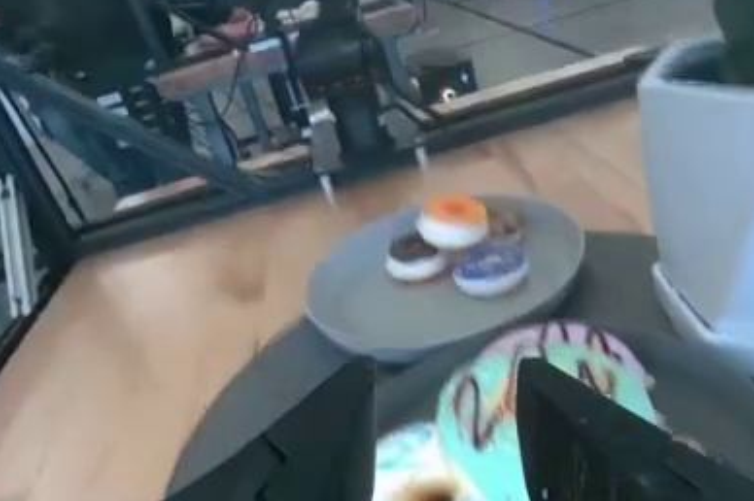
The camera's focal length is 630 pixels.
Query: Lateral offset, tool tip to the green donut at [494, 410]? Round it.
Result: 1 in to the right
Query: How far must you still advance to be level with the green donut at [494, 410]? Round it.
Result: 5 in
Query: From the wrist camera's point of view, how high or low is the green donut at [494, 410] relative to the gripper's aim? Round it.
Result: 3 in down
